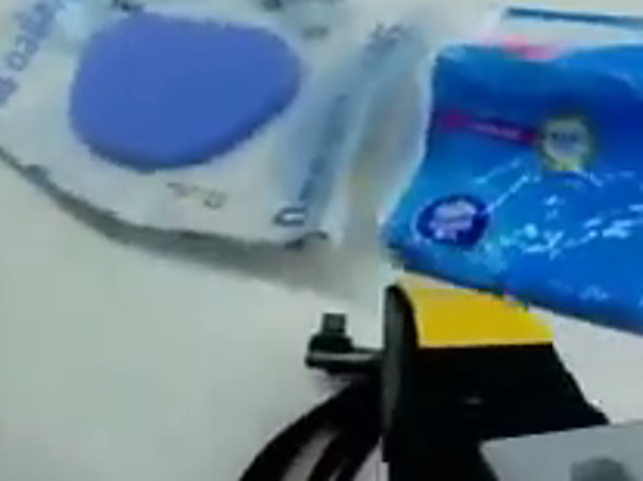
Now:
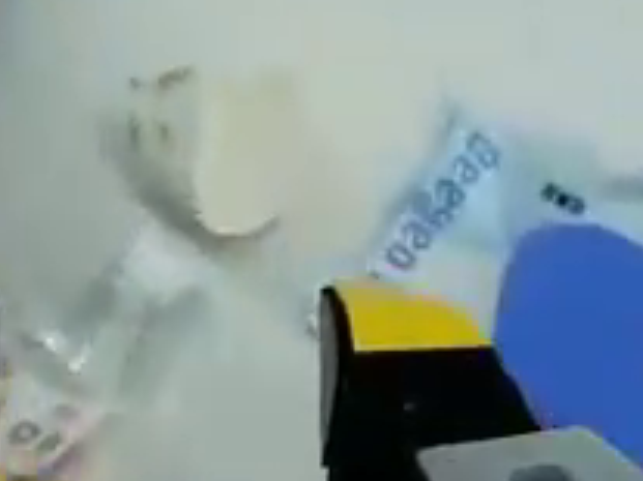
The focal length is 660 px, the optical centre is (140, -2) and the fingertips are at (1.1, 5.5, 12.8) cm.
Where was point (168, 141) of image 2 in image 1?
out of view
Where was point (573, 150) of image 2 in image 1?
out of view
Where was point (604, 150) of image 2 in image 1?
out of view
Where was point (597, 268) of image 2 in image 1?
[145, 37]
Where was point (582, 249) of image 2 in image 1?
[138, 31]
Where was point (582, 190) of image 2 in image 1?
out of view
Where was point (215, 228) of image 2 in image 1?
out of view
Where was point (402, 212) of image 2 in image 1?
[12, 30]
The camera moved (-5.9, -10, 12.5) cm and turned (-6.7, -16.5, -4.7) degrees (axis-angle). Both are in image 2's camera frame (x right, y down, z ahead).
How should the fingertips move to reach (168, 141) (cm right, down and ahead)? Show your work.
Same point in image 1: out of view, so can't triangulate
Depth by eye ≈ 25.8 cm
Right of the camera = (x - centre x) × depth / focal length = (168 - 140) × 25.8 / 660 = 1.1 cm
Down from the camera = (y - centre y) × depth / focal length = (141 - (-2)) × 25.8 / 660 = 5.6 cm
From the fingertips = (right, down, depth) - fingertips = (1.1, 5.6, 25.8) - (1.1, 5.5, 12.8) = (0.0, 0.1, 13.0) cm
Between the fingers? no
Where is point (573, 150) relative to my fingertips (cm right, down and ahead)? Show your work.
Same point in image 1: out of view, so can't triangulate
Depth by eye ≈ 19.5 cm
Right of the camera ≈ 15.5 cm
Down from the camera ≈ 5.5 cm
From the fingertips = (right, down, depth) - fingertips = (15.5, 5.5, 19.5) - (1.1, 5.5, 12.8) = (14.4, 0.0, 6.7) cm
Between the fingers? no
